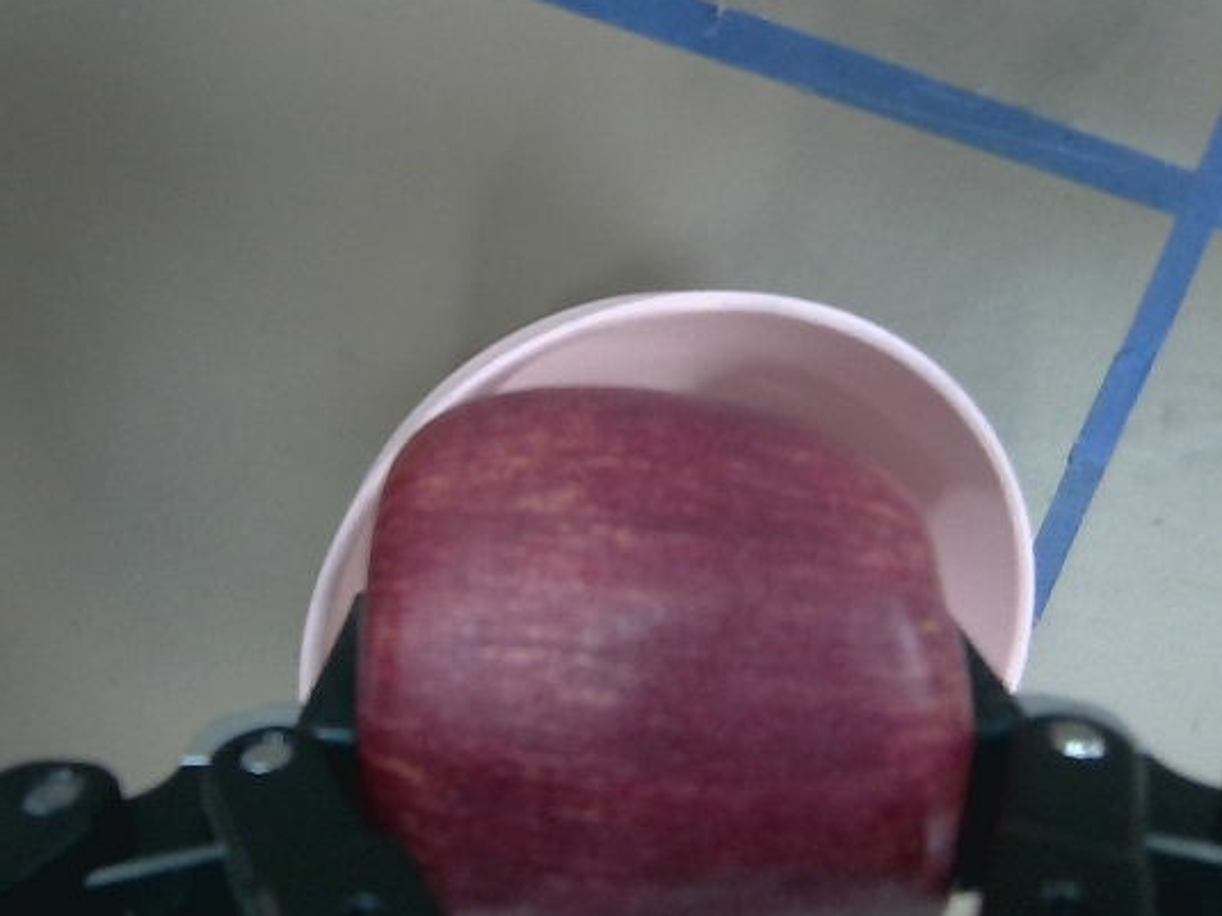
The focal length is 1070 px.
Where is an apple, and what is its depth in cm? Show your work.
Pixel: (663, 695)
Edges: (359, 662), (965, 662)
Span in pixels = 965 - 359 = 606 px
True span ≈ 6.6 cm
Distance from the camera = focal length * true span / span in pixels = 1070 * 6.6 / 606 = 11.7 cm
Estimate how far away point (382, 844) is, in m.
0.083
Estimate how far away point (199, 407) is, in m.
0.198
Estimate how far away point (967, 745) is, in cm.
11.3
